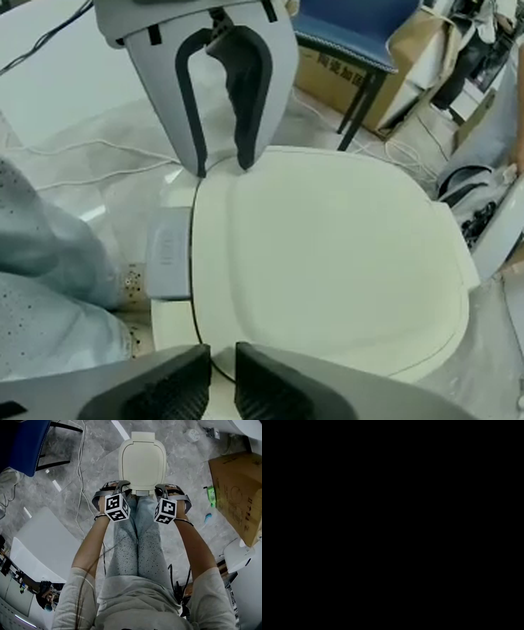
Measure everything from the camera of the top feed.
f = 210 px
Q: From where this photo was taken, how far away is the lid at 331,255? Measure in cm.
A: about 15.3 cm
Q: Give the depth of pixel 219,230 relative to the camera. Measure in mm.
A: about 141 mm
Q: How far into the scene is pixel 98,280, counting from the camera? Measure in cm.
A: about 35.2 cm
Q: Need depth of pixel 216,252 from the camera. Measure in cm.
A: about 13.7 cm
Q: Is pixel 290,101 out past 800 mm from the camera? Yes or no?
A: yes
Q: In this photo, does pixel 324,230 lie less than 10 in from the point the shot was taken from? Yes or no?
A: yes
